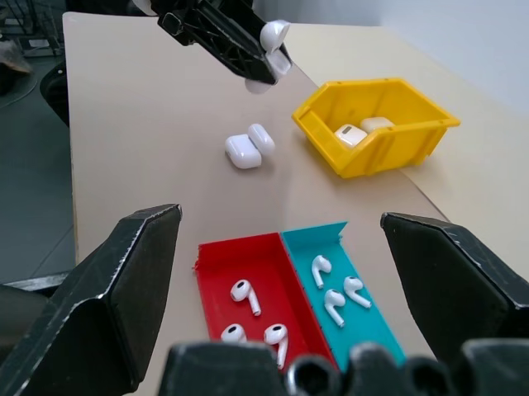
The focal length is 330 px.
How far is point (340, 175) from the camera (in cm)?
39.0
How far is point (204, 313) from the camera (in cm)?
25.5
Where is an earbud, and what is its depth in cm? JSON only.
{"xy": [241, 290], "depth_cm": 26.4}
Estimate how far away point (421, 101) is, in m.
0.46
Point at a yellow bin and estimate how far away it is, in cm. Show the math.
Pixel: (340, 103)
Opposite edges: (332, 81), (415, 164)
Size in the image = sqrt((415 - 332)^2 + (164 - 81)^2) = 117 px
Actual size: about 16.0 cm
Depth = focal length * actual size / size in the image = 330 * 16.0 / 117 = 45.1 cm
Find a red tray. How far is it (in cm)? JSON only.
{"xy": [256, 259], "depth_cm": 29.6}
